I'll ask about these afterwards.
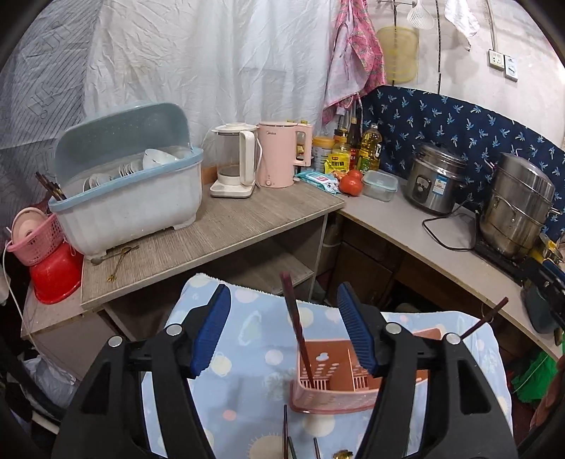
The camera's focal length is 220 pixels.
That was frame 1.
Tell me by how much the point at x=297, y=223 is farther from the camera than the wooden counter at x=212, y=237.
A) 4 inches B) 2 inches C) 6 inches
A
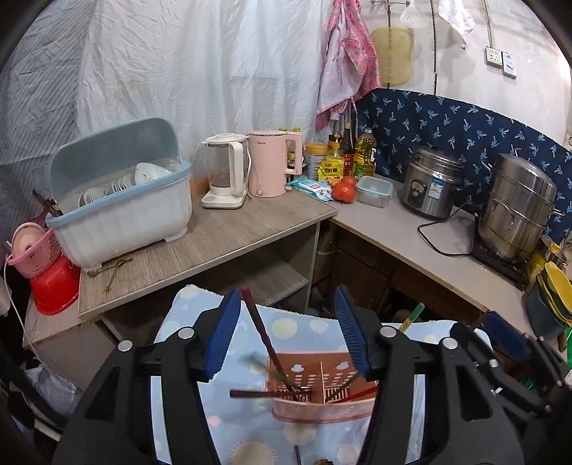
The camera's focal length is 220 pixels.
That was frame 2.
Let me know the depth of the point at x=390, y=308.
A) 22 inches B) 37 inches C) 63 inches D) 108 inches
B
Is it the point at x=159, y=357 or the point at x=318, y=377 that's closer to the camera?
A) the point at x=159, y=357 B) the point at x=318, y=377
A
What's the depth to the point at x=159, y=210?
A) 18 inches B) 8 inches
A
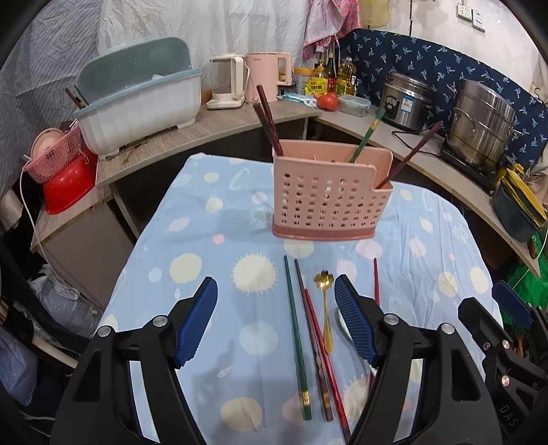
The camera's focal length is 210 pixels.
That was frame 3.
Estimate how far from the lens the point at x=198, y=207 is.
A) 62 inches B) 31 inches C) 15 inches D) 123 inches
C
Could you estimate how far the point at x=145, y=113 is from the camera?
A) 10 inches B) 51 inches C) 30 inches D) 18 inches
D
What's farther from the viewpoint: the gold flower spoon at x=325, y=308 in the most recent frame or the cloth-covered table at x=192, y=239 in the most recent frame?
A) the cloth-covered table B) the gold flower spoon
A
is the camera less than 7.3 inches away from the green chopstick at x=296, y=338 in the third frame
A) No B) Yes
A
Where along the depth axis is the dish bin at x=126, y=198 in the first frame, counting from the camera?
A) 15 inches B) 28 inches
A
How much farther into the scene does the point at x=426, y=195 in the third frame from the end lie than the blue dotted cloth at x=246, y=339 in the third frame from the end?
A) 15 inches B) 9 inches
A
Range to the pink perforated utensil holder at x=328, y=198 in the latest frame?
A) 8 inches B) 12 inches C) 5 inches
B
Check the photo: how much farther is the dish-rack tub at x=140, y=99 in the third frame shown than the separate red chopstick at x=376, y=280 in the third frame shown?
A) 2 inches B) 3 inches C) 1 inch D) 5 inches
D
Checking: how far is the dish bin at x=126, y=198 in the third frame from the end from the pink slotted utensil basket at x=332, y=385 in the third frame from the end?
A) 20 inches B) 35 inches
A
